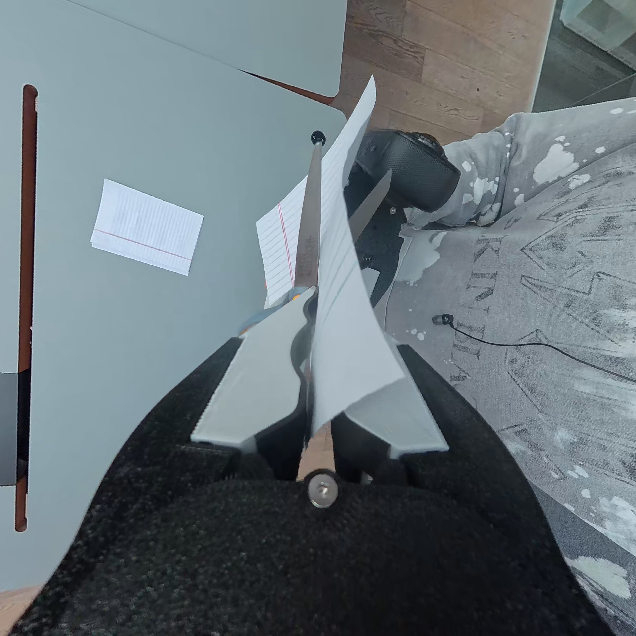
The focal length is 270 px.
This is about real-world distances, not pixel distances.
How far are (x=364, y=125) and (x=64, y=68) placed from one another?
0.678 meters

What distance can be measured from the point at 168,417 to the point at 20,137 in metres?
0.733

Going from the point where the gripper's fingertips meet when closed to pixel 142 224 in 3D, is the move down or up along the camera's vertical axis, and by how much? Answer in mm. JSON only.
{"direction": "up", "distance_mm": 181}

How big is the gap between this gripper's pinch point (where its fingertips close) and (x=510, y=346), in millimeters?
215

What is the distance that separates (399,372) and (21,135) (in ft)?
2.531

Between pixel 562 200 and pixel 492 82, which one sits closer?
pixel 562 200

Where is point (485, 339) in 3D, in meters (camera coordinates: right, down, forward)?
(0.171, 0.021, 0.272)

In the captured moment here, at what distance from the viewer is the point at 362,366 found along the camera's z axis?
71 millimetres

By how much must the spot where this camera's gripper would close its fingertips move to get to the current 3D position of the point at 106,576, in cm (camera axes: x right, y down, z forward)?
(-3.3, 5.4, -11.1)

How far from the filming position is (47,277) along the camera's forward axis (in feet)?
1.729

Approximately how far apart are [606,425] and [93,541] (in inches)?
12.14

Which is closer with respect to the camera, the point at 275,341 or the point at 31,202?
the point at 275,341

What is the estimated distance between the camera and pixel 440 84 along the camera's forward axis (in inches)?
57.61

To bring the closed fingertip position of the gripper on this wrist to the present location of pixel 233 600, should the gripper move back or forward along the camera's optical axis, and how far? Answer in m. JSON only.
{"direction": "back", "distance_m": 0.114}

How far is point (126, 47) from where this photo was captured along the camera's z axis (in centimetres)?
50.0

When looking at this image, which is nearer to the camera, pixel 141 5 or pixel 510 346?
pixel 510 346

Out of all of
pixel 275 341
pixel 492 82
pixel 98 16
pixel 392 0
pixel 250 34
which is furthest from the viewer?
pixel 492 82

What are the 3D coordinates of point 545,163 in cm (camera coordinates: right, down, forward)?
(23.9, -16.3, 28.1)

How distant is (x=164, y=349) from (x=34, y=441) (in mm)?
320

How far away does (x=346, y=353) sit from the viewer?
0.260ft

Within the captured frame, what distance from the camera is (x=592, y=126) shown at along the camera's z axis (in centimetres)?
25.5

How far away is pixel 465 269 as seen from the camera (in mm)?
301

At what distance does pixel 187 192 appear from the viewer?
0.571 meters

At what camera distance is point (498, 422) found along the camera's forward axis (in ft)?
0.837

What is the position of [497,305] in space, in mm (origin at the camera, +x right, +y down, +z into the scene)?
(181, -12, 268)

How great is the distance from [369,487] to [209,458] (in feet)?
0.117

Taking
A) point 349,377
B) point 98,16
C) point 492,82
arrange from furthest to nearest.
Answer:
point 492,82 → point 98,16 → point 349,377
